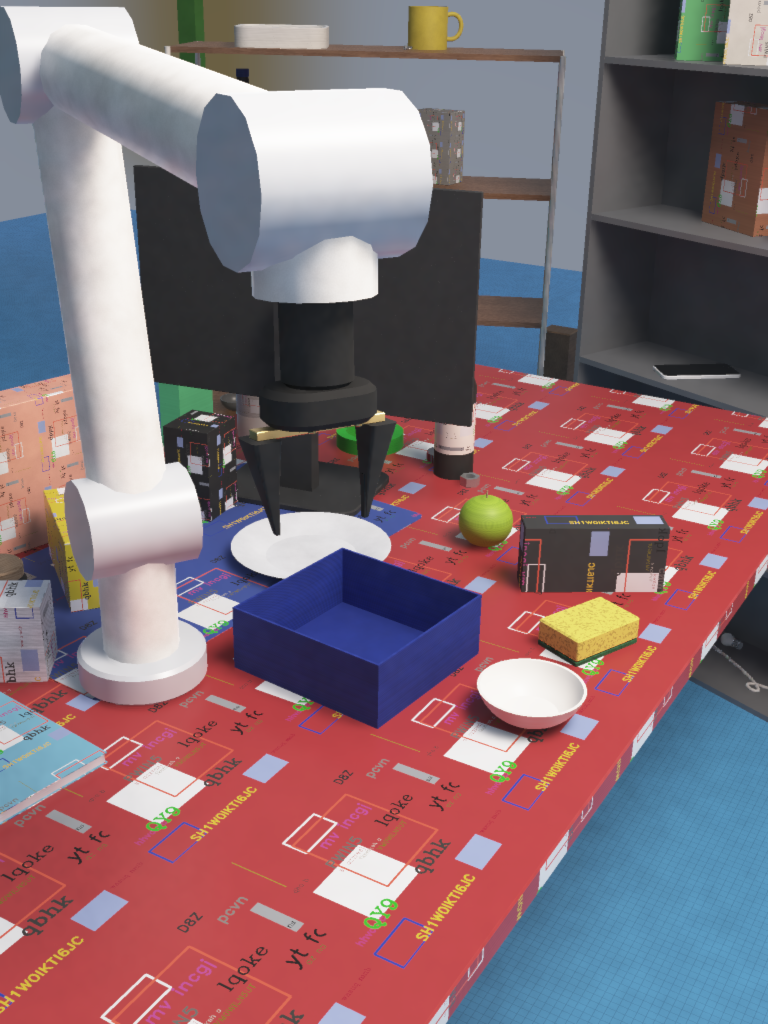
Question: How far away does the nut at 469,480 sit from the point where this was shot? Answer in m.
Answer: 1.78 metres.

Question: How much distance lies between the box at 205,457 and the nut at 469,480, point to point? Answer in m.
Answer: 0.40 metres.

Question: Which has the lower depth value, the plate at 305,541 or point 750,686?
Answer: The plate at 305,541.

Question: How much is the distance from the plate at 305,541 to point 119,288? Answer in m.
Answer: 0.53 metres.

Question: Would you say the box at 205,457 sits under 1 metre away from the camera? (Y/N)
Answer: N.

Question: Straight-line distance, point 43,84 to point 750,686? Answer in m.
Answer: 1.86 metres.

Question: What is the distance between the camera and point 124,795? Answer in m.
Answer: 1.11 metres.

